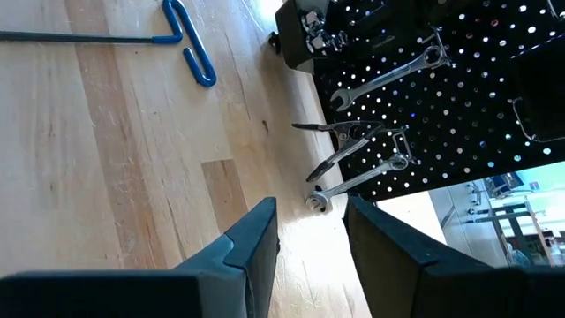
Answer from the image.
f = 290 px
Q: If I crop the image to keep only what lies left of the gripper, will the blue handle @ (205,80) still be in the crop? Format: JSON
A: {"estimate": "yes"}
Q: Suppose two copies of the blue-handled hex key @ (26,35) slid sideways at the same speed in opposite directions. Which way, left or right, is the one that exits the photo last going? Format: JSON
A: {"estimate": "right"}
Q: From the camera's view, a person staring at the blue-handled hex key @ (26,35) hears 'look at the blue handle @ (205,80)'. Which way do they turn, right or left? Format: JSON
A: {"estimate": "right"}
